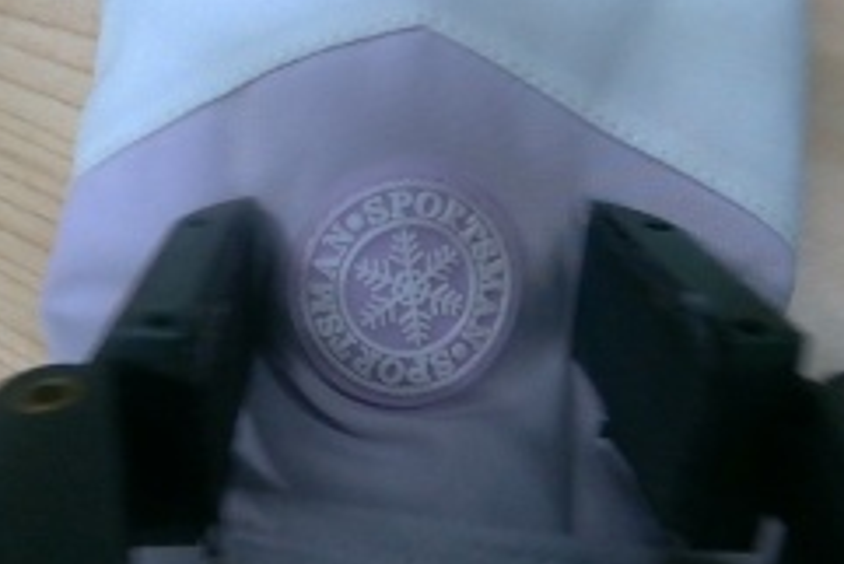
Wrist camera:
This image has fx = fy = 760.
Ignore everything else; how wide is the round snowflake badge at <411, 285>?
(A) 5.2 centimetres (B) 2.6 centimetres
Answer: B
